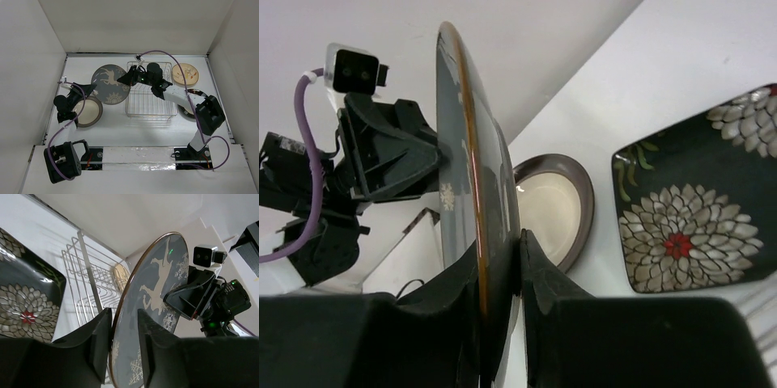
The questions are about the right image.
1. is the camera less than 6 inches away from the square plate seen at (688, 235)
a: No
b: Yes
a: No
2. Is distance camera to point (364, 214) smaller than 50 inches?
a: Yes
b: No
a: Yes
3. Range to point (532, 224)?
a: 38.9 inches
b: 18.7 inches
b: 18.7 inches
4. In this picture, how far from the camera is point (580, 180)?
a: 17.1 inches
b: 8.4 inches
a: 17.1 inches
5. whats closer to the camera point (502, 335) or point (354, 141)
a: point (354, 141)
b: point (502, 335)
b: point (502, 335)
6. How far into the scene is point (701, 136), counting from the camera?
a: 14.1 inches
b: 39.7 inches
c: 23.6 inches
a: 14.1 inches
7. Quick one: depth of point (484, 338)?
a: 6.2 inches
b: 10.8 inches
c: 18.9 inches
d: 3.6 inches
d: 3.6 inches
